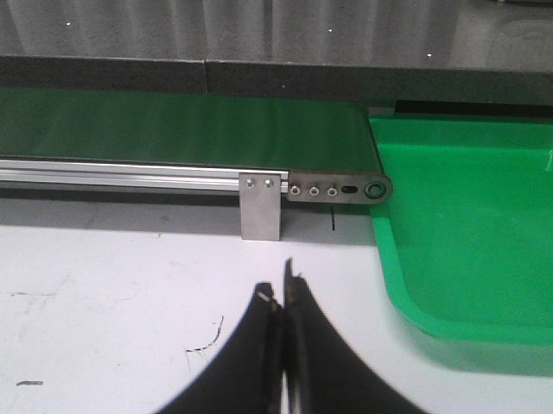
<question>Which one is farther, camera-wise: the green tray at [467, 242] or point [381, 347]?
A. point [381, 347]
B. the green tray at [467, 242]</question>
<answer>B.</answer>
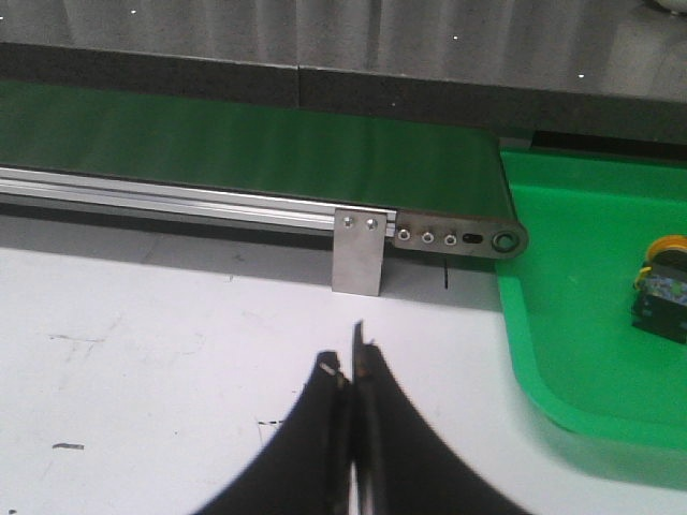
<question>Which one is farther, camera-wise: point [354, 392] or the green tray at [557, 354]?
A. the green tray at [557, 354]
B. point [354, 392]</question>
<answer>A.</answer>
